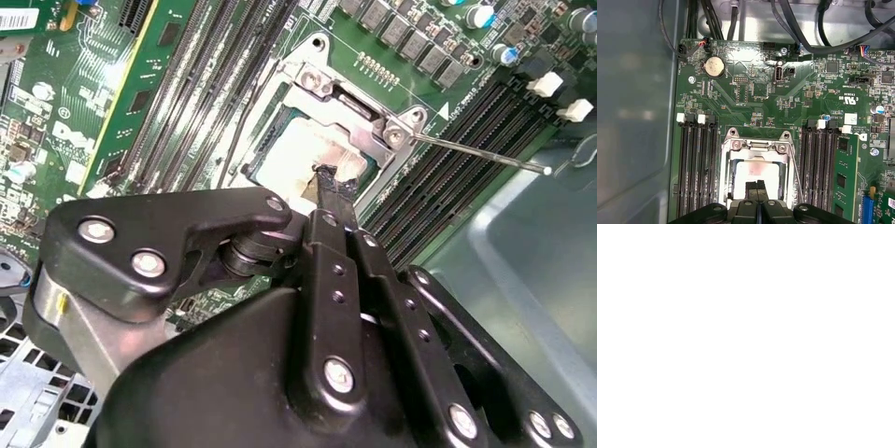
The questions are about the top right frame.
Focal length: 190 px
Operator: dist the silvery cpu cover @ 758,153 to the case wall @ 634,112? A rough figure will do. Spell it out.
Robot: eleven centimetres
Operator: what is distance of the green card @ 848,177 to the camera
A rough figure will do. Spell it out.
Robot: sixteen centimetres
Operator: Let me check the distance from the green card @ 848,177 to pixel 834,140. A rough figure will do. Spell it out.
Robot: four centimetres
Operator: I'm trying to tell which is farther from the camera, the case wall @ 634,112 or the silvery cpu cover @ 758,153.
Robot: the silvery cpu cover
